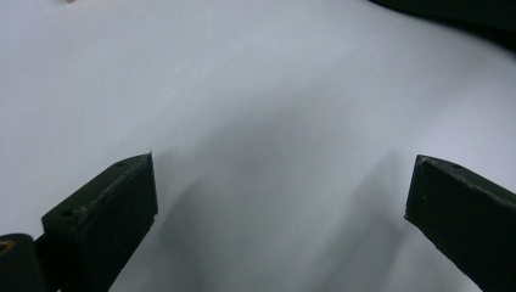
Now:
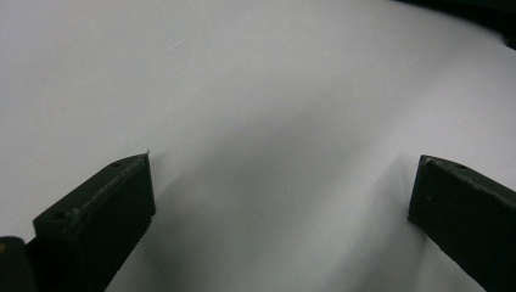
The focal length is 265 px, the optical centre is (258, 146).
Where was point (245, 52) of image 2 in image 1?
[254, 73]
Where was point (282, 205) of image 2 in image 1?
[292, 234]
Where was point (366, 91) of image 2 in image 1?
[376, 115]
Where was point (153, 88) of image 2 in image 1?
[163, 111]
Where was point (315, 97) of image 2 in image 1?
[325, 122]
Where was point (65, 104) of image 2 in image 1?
[76, 128]
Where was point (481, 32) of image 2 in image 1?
[493, 50]
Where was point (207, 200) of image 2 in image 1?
[219, 228]
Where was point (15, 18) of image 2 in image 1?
[21, 36]
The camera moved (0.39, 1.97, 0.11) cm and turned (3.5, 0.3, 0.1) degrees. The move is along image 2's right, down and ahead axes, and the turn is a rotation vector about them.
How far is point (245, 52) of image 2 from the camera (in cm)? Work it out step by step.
Same point in image 1: (254, 73)
Lens distortion: small
Without the rotation = (254, 73) rotated by (-3.5, -0.3, -0.1) degrees = (253, 90)
Disparity in y = 90 - 52 = 38 px
Pixels from centre = 90 - 146 = -56 px
Depth = (focal length * move down - pixels from centre * move ahead) / disparity = (265 * 1.97 - (-56) * 0.11) / 38 = (522.05 - (-6.16)) / 38 = 528.21 / 38 = 13.9 cm
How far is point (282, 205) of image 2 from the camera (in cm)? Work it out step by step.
Same point in image 1: (292, 234)
Lens distortion: small
Without the rotation = (292, 234) rotated by (-3.5, -0.3, -0.1) degrees = (292, 252)
Disparity in y = 252 - 205 = 47 px
Pixels from centre = 252 - 146 = 106 px
Depth = (focal length * move down - pixels from centre * move ahead) / disparity = (265 * 1.97 - 106 * 0.11) / 47 = (522.05 - 11.66) / 47 = 510.39 / 47 = 10.9 cm
